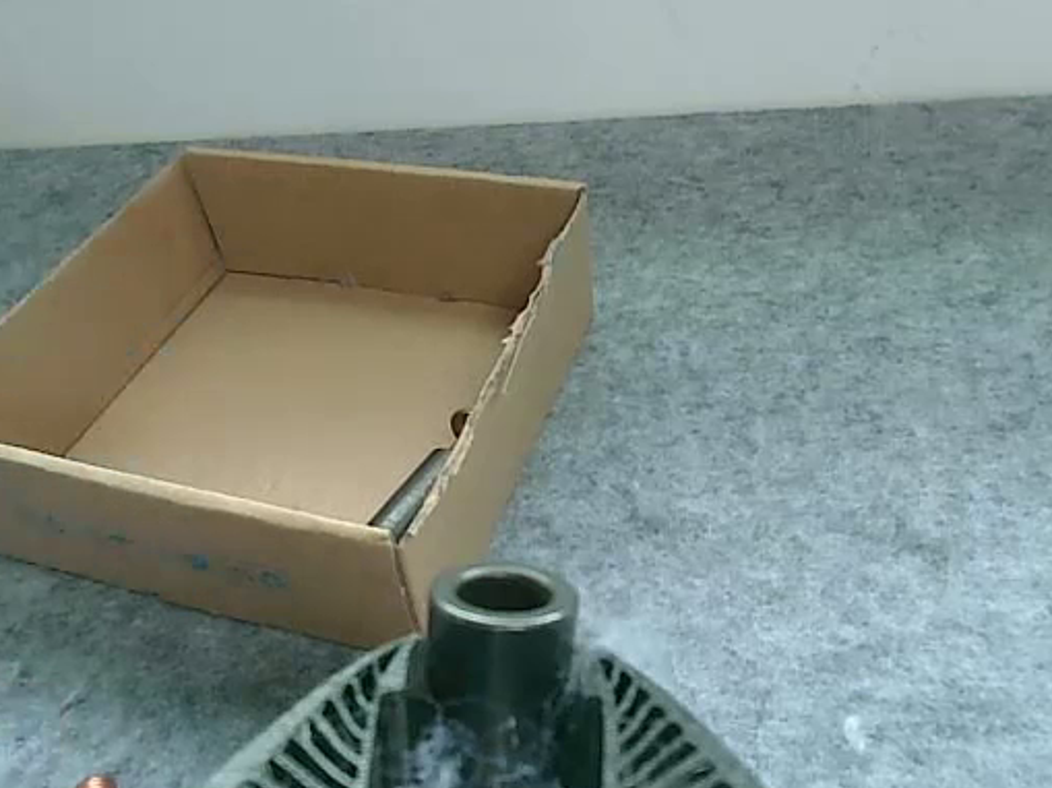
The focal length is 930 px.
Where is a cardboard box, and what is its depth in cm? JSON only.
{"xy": [189, 420], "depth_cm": 31.9}
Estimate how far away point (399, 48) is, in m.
0.419
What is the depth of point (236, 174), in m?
0.338
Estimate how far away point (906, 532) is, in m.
0.262
